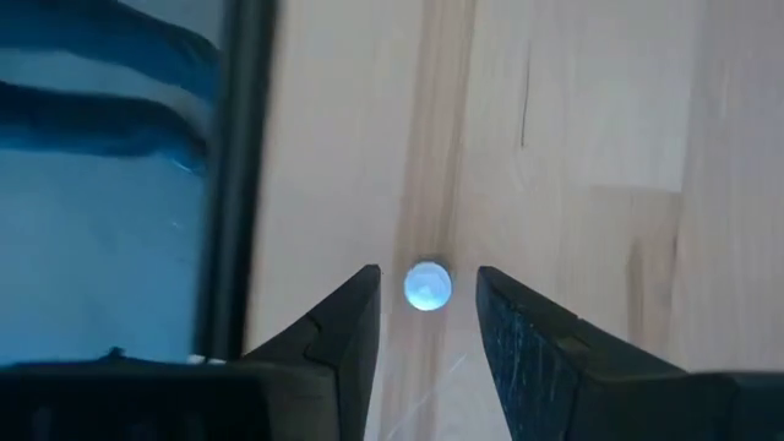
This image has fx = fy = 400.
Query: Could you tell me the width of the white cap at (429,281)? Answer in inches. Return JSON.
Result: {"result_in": 0.7}
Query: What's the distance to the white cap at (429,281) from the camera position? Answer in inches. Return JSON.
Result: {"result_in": 5.8}
